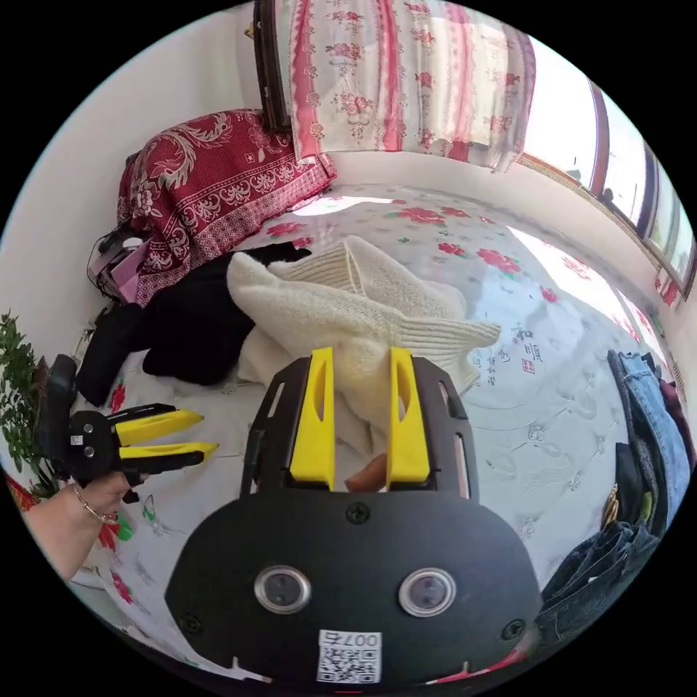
camera-to-surface at <493, 420> distance ... 229 mm
straight-line distance the surface at <245, 208> to the surface at <214, 457> ... 799 mm
the surface at <214, 457> camera depth ... 220 mm
the surface at <221, 236> → the surface at <493, 420> length ... 868 mm
farther from camera (the surface at <245, 208> vs the surface at <297, 291>) ... the surface at <245, 208>
further back: the surface at <207, 229> or the surface at <360, 212> ... the surface at <360, 212>
